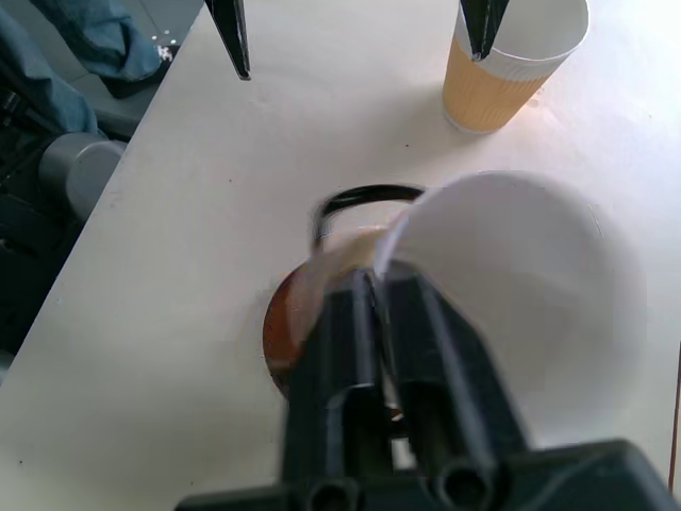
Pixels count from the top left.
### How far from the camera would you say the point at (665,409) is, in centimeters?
Approximately 25.9 centimeters.

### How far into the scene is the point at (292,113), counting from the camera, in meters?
Somewhere near 0.304 meters.

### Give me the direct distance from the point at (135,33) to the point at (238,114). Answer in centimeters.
Roughly 91.1 centimeters in a straight line.

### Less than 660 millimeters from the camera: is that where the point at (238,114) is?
Yep.

